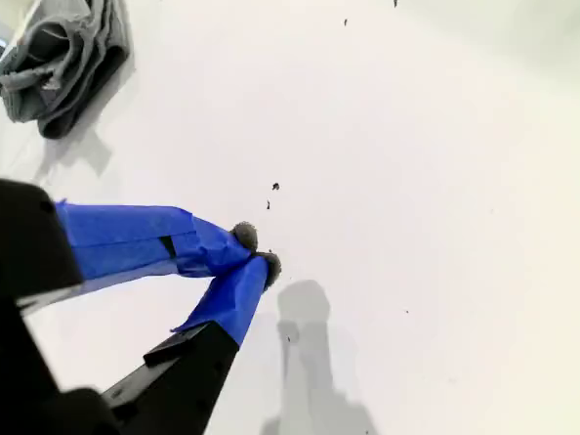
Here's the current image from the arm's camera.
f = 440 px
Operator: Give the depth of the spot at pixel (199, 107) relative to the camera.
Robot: It's roughly 23.3 cm from the lens.
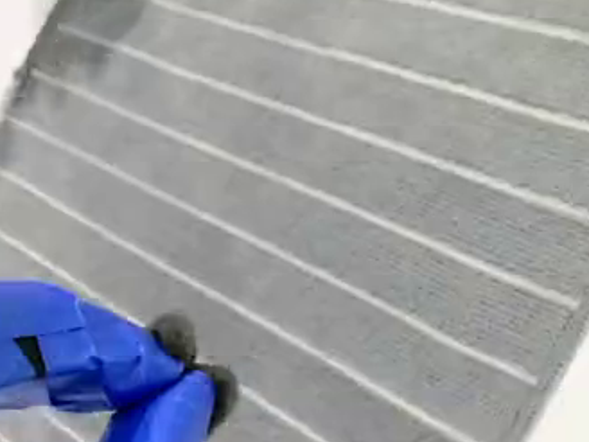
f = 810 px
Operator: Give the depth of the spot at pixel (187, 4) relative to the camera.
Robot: It's roughly 35.6 cm from the lens.
